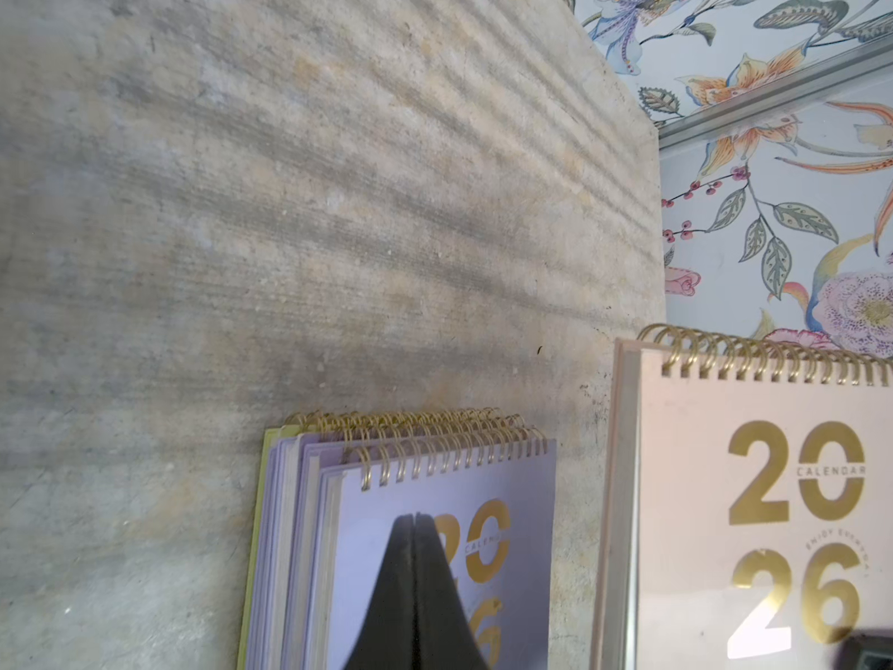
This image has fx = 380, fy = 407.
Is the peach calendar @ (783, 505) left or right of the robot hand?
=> Right.
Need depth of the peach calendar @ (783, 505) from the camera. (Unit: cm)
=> About 14.3 cm.
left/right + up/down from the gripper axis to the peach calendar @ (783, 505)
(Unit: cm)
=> 14.0 cm to the right, 3.3 cm down.
